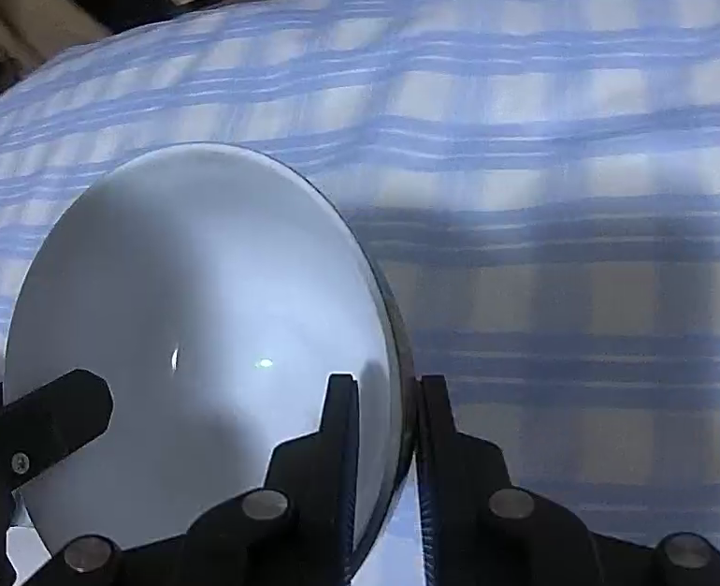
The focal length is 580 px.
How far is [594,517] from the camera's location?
0.189 meters

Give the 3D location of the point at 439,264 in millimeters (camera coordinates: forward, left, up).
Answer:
(249, -34, 12)

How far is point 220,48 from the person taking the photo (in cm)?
36.6

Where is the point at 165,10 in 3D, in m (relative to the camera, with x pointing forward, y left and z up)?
(1.070, 0.421, 0.588)

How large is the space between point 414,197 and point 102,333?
0.522ft

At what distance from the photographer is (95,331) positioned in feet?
0.500

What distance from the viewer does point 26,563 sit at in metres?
0.264

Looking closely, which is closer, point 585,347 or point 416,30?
point 585,347

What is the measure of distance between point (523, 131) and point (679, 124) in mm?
74

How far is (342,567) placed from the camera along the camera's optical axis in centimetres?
7.4

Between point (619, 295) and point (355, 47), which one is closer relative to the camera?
point (619, 295)

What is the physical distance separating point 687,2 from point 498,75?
0.117 metres

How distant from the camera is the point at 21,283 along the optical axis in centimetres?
36.9

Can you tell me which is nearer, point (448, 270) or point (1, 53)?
point (448, 270)

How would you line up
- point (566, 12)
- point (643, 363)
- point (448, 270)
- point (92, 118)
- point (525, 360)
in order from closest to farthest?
point (643, 363) < point (525, 360) < point (448, 270) < point (566, 12) < point (92, 118)

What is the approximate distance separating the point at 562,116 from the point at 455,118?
53 mm

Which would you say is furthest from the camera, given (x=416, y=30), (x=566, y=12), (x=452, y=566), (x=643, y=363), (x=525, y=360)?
(x=416, y=30)

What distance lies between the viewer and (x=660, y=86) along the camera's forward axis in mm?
234

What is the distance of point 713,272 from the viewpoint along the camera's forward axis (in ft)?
0.635

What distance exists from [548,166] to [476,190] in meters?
0.035

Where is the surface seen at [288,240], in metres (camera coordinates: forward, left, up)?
(0.142, 0.018, 0.013)

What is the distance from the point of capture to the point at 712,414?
18.1cm

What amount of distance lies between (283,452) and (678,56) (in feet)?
0.853
